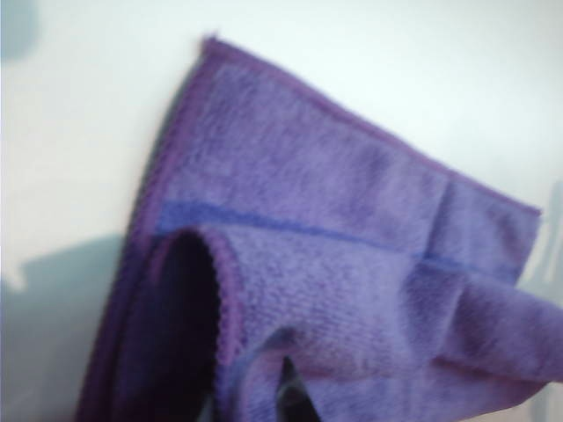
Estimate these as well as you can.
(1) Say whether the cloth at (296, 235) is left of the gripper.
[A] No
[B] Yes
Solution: A
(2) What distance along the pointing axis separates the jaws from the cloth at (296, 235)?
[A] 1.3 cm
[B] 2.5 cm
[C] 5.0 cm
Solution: C
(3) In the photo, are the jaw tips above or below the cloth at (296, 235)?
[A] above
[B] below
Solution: B
